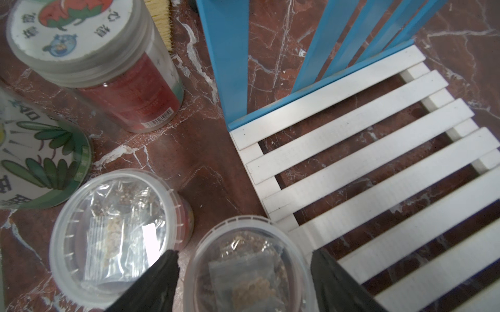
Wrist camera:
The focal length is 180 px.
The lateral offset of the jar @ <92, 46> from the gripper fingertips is 9 centimeters to the left.
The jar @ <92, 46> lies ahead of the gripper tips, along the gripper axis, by 6 centimeters.
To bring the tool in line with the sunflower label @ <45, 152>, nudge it left.
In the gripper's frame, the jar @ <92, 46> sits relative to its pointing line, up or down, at 10 centimeters up.
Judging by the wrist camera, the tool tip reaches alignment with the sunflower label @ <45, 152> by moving up.
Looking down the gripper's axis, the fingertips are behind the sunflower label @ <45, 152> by 6 centimeters.
